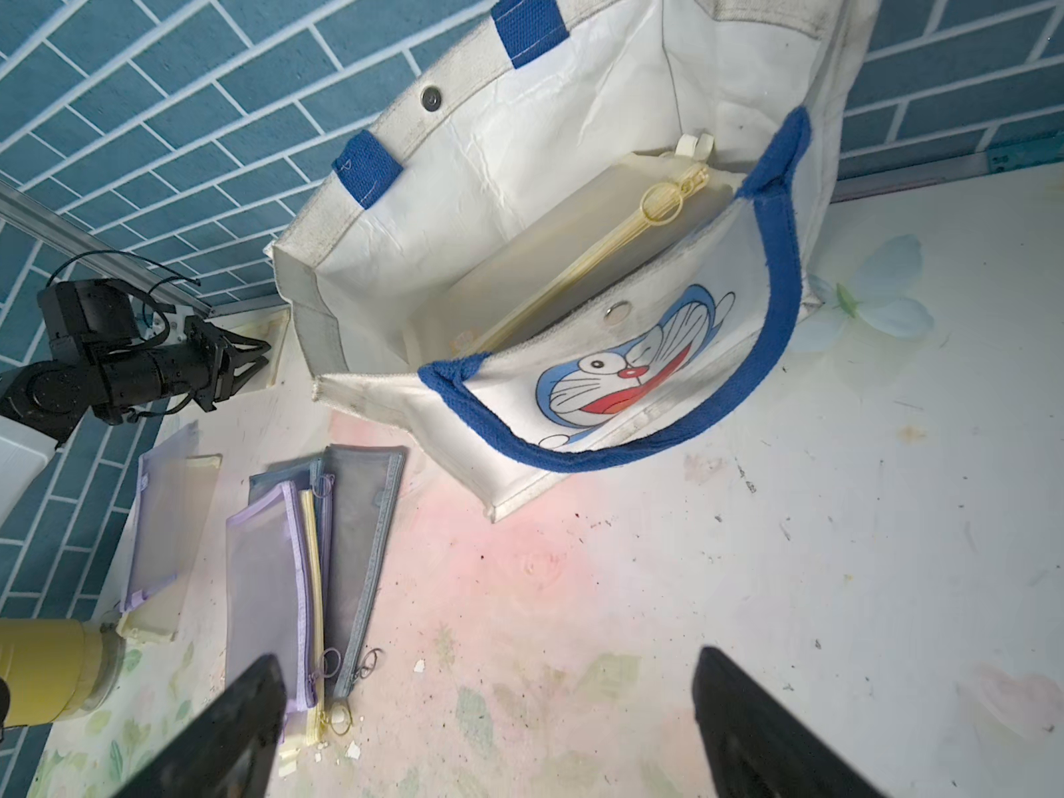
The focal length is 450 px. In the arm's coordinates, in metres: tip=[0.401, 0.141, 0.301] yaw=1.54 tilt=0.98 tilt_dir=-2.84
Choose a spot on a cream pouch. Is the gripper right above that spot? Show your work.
Cream pouch: at (558, 249)
Where the gripper would land: (649, 649)
Gap right in the image ≈ -0.011 m
Gap up in the image ≈ 0.250 m
Image right, in the arm's axes = (cos(yaw), sin(yaw)) = (cos(1.54), sin(1.54)) = (0.031, 1.000)
Image up, in the arm's axes = (-sin(yaw), cos(yaw)) = (-1.000, 0.031)
Move = gap right * image right + gap up * image up = -0.011 * (0.031, 1.000) + 0.250 * (-1.000, 0.031) = (-0.250, -0.003) m
New position = tip + move = (0.401, 0.141) + (-0.250, -0.003) = (0.151, 0.138) m
Length of the move = sqrt((-0.250)^2 + (-0.003)^2) = 0.250 m
Lined up (within 0.02 m)? 0.250 >= 0.02, so no
